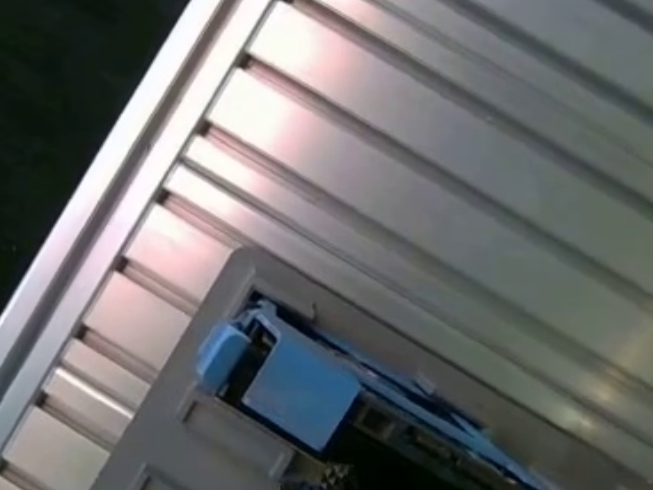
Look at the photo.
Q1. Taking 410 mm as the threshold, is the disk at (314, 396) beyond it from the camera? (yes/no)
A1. No

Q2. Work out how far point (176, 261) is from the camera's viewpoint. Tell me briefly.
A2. The depth is 348 mm.

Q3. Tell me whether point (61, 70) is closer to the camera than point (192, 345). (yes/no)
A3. No

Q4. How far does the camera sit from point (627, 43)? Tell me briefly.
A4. About 358 mm from the camera.

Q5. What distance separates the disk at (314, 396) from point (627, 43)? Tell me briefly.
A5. I'd say 266 mm.

